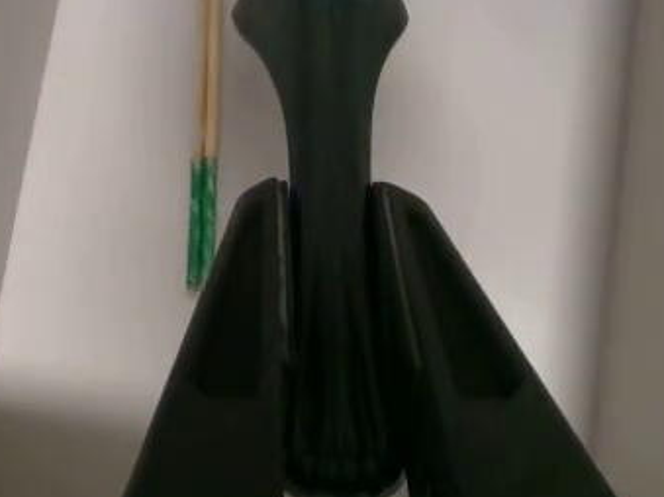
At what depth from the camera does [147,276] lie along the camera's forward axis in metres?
0.366

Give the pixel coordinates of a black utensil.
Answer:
(322, 28)

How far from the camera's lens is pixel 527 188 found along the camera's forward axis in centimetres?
35.5

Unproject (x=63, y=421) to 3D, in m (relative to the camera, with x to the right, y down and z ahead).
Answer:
(-0.156, 0.100, 0.358)

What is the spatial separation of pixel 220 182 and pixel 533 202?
179 millimetres

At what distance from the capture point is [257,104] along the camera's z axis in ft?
1.230

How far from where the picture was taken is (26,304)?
0.359 m

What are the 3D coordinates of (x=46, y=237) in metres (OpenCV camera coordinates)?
(-0.170, -0.006, 0.362)

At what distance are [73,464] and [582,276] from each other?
31.0cm

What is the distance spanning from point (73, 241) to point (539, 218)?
10.65 inches

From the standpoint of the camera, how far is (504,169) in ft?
1.150

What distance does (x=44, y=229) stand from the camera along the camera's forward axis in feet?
1.187

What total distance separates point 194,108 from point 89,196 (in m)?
0.082

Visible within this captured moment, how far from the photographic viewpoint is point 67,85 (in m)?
0.366

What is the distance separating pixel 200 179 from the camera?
1.208 ft
